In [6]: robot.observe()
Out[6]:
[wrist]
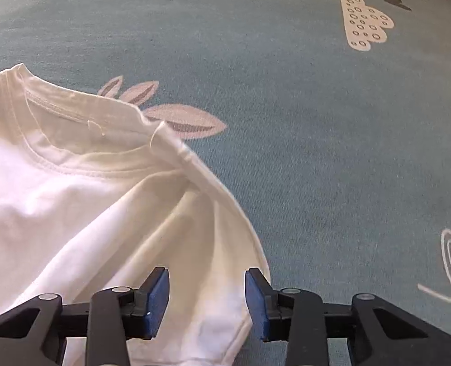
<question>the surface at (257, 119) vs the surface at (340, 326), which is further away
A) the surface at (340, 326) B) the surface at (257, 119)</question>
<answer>B</answer>
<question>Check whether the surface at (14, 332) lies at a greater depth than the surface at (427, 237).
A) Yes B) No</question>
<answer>B</answer>
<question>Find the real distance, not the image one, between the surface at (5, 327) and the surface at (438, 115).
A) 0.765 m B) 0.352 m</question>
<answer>B</answer>
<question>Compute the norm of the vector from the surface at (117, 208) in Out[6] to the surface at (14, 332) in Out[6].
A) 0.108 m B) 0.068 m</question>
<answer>A</answer>
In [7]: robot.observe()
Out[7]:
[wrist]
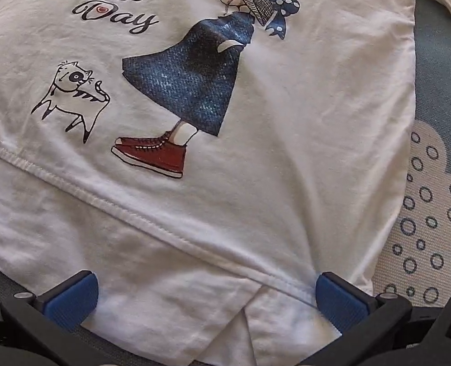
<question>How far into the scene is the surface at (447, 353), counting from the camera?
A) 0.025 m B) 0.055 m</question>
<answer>B</answer>
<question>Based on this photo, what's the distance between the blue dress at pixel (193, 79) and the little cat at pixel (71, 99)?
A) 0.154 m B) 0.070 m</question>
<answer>B</answer>
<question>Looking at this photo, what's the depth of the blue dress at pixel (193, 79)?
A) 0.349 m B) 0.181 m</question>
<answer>B</answer>
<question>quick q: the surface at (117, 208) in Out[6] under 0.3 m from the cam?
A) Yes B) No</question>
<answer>A</answer>
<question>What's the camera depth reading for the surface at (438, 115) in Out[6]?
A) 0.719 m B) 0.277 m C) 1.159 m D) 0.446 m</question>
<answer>B</answer>
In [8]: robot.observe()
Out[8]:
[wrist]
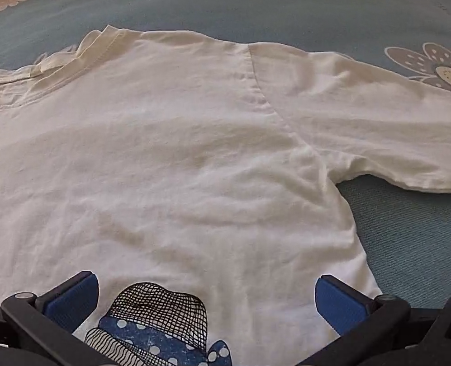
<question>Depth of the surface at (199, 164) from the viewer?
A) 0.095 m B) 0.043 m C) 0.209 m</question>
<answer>C</answer>
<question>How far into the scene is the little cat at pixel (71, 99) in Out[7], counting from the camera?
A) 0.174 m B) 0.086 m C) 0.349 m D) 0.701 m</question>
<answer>A</answer>
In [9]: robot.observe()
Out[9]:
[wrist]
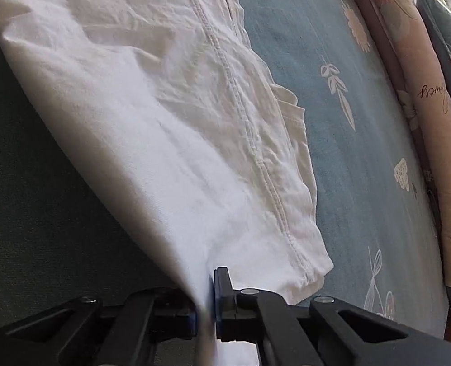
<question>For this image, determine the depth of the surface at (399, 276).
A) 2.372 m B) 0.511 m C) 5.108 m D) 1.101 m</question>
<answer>B</answer>
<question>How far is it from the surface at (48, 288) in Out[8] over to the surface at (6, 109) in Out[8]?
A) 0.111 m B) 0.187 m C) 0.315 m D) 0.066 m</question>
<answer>B</answer>
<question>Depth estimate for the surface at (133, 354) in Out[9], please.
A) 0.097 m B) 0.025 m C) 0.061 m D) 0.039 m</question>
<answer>C</answer>
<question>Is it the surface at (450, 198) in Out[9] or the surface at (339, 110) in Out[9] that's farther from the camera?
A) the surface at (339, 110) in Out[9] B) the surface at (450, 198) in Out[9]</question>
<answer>B</answer>
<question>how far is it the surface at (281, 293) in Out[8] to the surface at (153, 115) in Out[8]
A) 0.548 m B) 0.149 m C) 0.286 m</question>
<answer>B</answer>
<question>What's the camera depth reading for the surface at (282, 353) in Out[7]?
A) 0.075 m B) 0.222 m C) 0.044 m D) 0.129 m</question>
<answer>D</answer>
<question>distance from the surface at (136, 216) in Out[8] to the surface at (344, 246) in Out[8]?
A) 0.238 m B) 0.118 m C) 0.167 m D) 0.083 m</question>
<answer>B</answer>
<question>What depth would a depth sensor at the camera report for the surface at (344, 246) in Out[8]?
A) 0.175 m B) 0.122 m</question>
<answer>A</answer>
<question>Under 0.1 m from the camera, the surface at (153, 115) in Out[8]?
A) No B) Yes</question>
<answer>A</answer>
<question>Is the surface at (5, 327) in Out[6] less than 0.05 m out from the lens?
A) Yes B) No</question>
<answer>B</answer>
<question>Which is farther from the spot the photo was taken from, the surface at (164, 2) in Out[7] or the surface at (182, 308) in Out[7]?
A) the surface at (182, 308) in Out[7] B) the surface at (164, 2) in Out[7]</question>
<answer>B</answer>
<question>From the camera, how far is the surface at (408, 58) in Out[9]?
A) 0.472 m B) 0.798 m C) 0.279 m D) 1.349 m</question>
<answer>B</answer>
